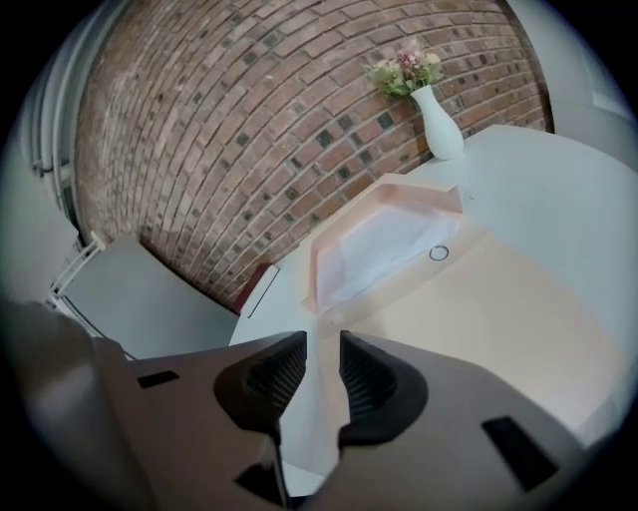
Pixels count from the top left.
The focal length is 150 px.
Which one is deeper in the image, the spot at <314, 256> or the spot at <232, 241>? Use a full sentence. Answer: Of the spot at <232, 241> and the spot at <314, 256>, the one with the larger depth is the spot at <232, 241>.
Let me know the depth of the spot at <407, 204>. A rough figure will do. Use a full sentence. Answer: The distance from the camera to the spot at <407, 204> is 34 cm.
Estimate how far from the lens the spot at <222, 156> is. A rough figure will do. Use a full sentence. Answer: In camera coordinates, the spot at <222, 156> has a depth of 42 cm.
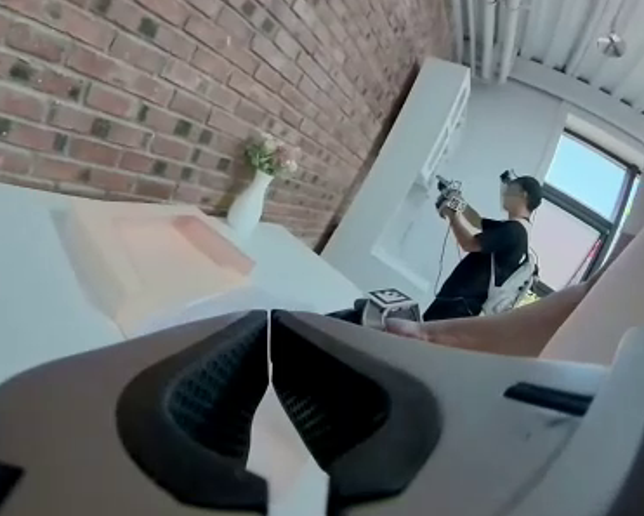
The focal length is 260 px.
Which one is deeper in the image, the folder at <148, 252> or the spot at <391, 28>? Use a full sentence. Answer: Of the spot at <391, 28> and the folder at <148, 252>, the one with the larger depth is the spot at <391, 28>.
Let me know the depth of the spot at <495, 21>. A rough figure will do. Use a full sentence. Answer: The distance from the camera to the spot at <495, 21> is 144 cm.
Estimate how far from the lens the spot at <80, 296> is. A rough figure will do. Use a full sentence. Answer: In camera coordinates, the spot at <80, 296> has a depth of 31 cm.
